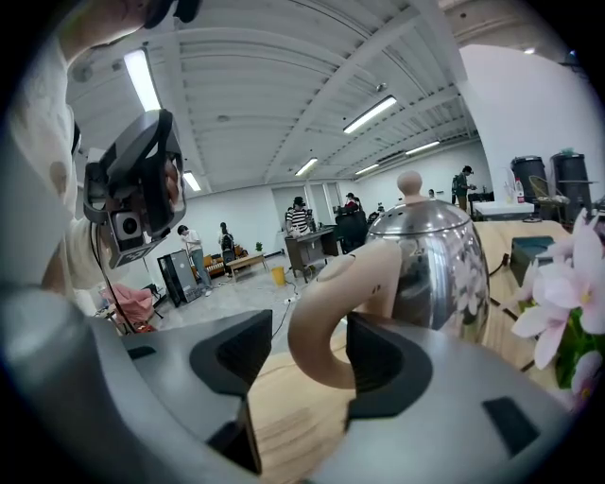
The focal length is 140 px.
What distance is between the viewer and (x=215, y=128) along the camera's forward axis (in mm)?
1843

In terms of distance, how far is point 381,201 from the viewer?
5314 millimetres

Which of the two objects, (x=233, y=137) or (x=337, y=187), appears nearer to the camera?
(x=233, y=137)

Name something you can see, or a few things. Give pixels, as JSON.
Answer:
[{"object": "beige handle", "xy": [333, 307]}]

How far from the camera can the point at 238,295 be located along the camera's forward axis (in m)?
2.481

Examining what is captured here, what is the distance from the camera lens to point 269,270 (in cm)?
359.6

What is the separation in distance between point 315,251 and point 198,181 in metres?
3.877

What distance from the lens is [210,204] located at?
440.4cm

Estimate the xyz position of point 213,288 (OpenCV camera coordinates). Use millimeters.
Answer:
(-2238, 1142, 3055)

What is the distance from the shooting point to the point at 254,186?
496.2cm

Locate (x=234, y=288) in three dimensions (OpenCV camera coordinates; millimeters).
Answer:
(-1515, 1014, 2838)

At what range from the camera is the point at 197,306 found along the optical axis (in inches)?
87.07

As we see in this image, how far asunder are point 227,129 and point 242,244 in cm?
372.0

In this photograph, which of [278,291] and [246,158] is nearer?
[278,291]

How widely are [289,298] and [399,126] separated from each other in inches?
191.31

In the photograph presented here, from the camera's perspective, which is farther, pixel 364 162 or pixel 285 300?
pixel 364 162

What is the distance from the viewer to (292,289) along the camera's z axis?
91.41 inches

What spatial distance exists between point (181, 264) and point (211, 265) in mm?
1622
